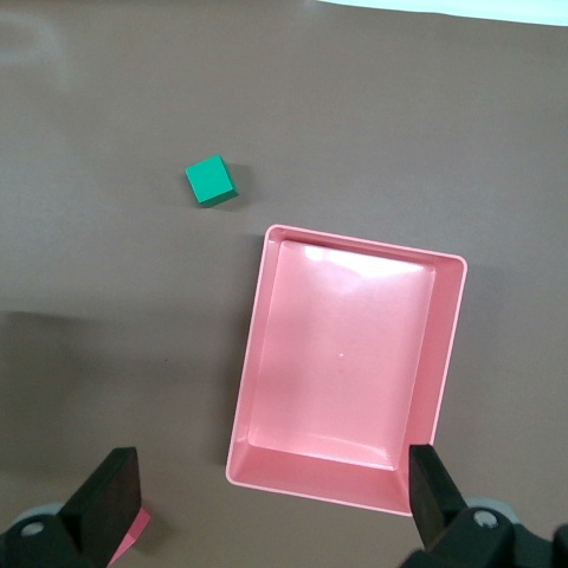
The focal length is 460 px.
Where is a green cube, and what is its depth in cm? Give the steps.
Pixel: (213, 186)
Edge pixels: (203, 161), (220, 203)
Size in the image = sqrt((220 - 203)^2 + (203 - 161)^2) = 45 px
Physical size ≈ 5.7 cm
Depth = focal length * physical size / size in the image = 460 * 5.7 / 45 = 58.3 cm
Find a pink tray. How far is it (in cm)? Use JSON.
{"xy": [355, 316], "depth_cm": 64.1}
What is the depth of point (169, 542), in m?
0.67
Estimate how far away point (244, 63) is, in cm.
63.0
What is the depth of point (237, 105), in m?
0.63
